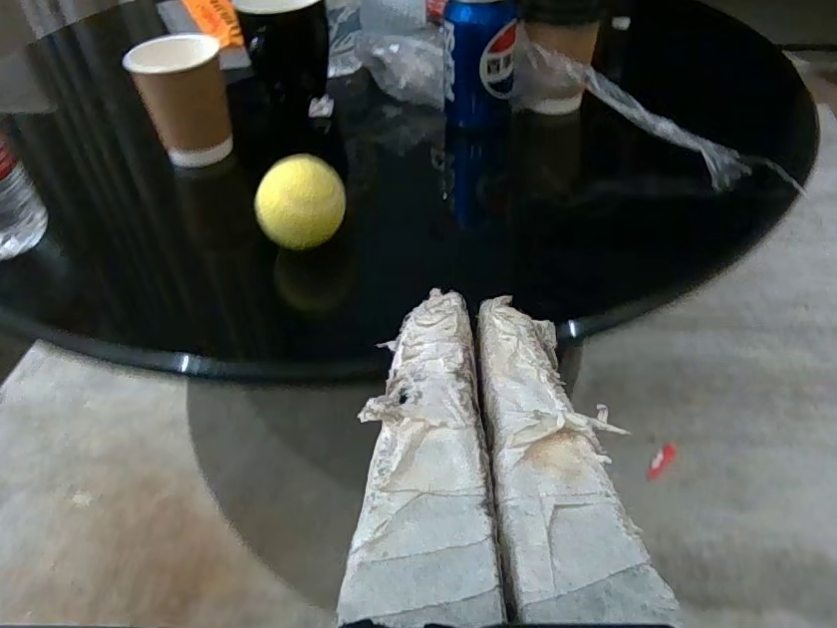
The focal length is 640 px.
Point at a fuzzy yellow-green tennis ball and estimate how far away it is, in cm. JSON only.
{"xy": [300, 198], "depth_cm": 45.6}
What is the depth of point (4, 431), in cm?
94.8
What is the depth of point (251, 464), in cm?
88.3
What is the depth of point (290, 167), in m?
0.464
